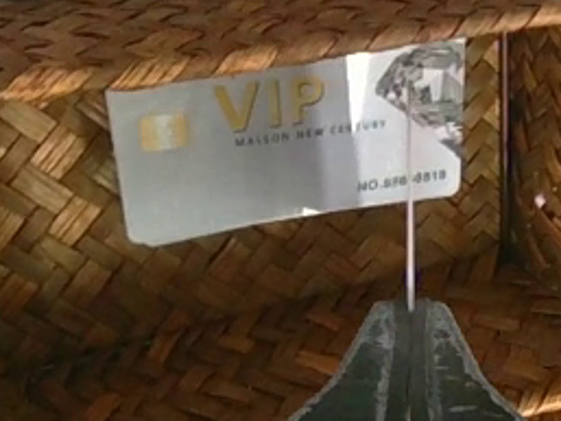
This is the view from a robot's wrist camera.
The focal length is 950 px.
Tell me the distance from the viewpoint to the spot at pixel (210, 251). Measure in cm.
About 26.4 cm.
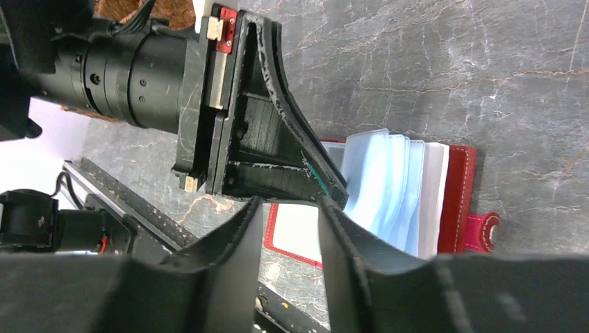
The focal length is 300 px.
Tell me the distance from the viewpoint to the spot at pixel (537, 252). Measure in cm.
About 16.3 cm.
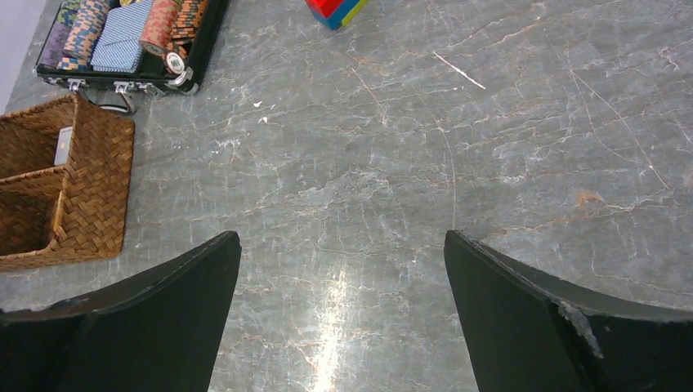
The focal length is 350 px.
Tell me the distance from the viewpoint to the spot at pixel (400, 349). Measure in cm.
About 30.9 cm.
